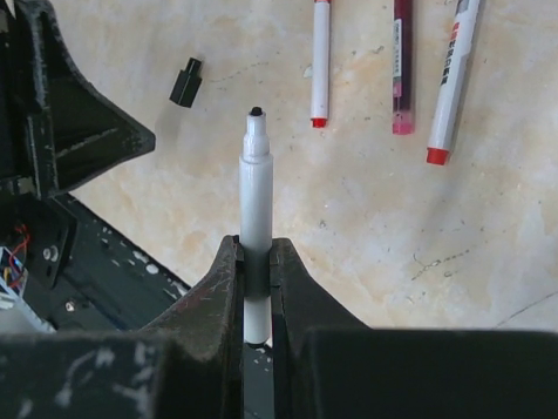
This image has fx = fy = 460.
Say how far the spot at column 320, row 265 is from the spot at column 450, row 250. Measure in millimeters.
Around 74 mm.
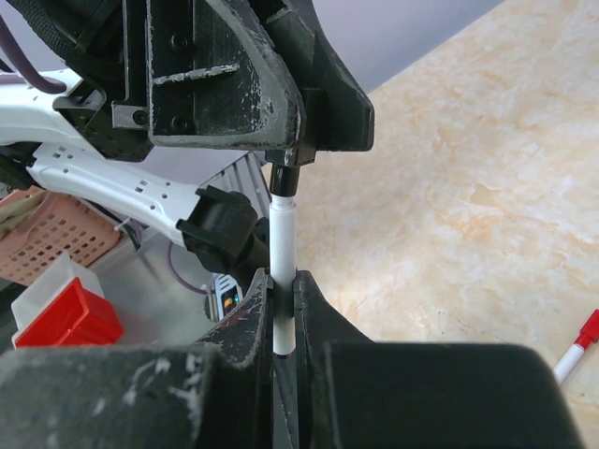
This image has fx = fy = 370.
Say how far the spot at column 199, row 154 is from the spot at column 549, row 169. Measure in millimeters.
Around 578 mm.
